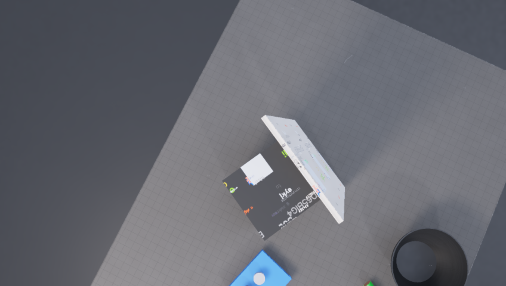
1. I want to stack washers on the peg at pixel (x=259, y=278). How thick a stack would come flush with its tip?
Approximately 1.1 cm.
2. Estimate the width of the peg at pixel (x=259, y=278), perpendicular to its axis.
Approximately 1.8 cm.
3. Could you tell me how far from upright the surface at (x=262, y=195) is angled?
Approximately 90 degrees.
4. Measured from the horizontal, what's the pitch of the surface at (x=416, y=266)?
Approximately 0 degrees.
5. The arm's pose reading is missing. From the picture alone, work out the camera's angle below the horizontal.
Approximately 82 degrees.
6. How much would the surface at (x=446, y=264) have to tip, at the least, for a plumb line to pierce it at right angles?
Approximately 59 degrees.
